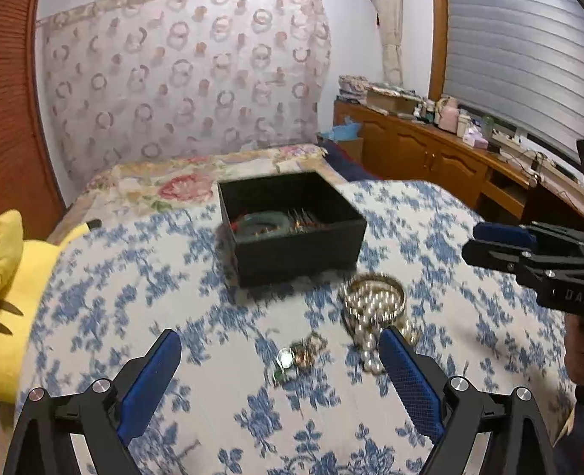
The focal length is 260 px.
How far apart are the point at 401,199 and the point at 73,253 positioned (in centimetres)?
51.6

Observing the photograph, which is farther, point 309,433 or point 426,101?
point 426,101

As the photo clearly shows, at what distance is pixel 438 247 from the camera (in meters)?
0.314

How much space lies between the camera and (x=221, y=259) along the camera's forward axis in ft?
0.912

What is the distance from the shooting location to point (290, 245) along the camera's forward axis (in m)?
0.229

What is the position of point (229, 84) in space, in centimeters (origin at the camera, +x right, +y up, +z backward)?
(-47.2, 120.8, -176.4)

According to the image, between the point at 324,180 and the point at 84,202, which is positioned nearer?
the point at 324,180

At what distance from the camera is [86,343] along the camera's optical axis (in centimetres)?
17.3

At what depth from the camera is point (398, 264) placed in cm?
28.4

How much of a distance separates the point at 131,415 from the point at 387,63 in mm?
2451

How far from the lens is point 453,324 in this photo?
0.706 ft

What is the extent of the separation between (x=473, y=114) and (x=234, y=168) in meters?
1.681

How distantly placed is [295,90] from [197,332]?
2202 mm

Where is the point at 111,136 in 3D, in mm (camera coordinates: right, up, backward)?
(-1381, 821, -1573)

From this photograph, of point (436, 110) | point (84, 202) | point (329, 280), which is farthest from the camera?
point (436, 110)

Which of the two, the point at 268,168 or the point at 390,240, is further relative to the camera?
the point at 268,168

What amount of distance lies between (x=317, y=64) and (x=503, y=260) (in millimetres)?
2295

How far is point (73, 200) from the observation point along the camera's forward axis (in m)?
1.648

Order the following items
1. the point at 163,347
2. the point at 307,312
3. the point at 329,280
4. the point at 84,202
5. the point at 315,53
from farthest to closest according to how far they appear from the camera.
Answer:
the point at 315,53, the point at 84,202, the point at 329,280, the point at 307,312, the point at 163,347

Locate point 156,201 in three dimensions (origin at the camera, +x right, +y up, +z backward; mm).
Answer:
(-546, 154, -958)

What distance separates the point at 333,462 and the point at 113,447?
5.79 inches

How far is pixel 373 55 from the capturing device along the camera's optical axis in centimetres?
194.1

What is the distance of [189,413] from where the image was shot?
144 mm
